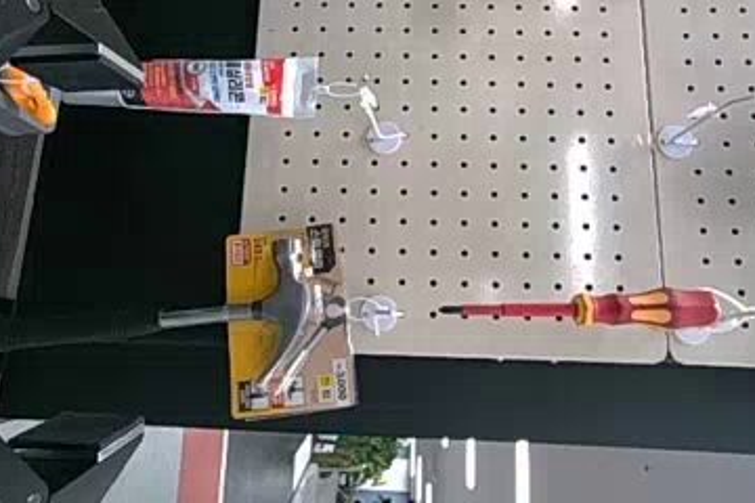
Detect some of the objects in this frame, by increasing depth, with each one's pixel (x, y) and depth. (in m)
- red screwdriver: [661, 309]; 0.325 m
- white hook: [378, 313]; 0.328 m
- beige pegboard: [523, 170]; 0.442 m
- white hook: [386, 137]; 0.446 m

